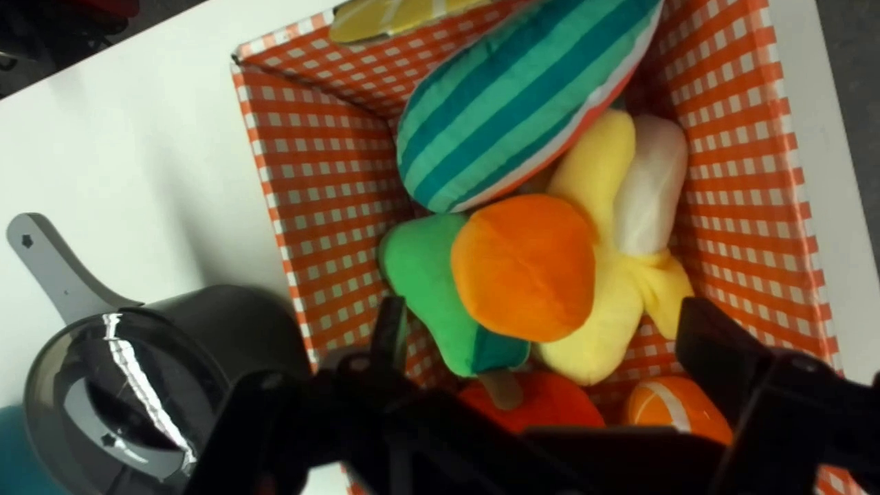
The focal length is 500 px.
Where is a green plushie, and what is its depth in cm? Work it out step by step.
Position in the image: (430, 289)
Edge pixels: (412, 220), (486, 371)
Apparent span = √((486 - 412)² + (371 - 220)²) = 168 px
Real span ≈ 7.4 cm
Distance = focal length · real span / apparent span = 500 · 7.4 / 168 = 22.0 cm
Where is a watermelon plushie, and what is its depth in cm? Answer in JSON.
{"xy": [523, 104], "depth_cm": 15.1}
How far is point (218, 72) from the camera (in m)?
0.304
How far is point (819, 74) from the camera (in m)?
0.229
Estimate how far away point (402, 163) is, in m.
0.200
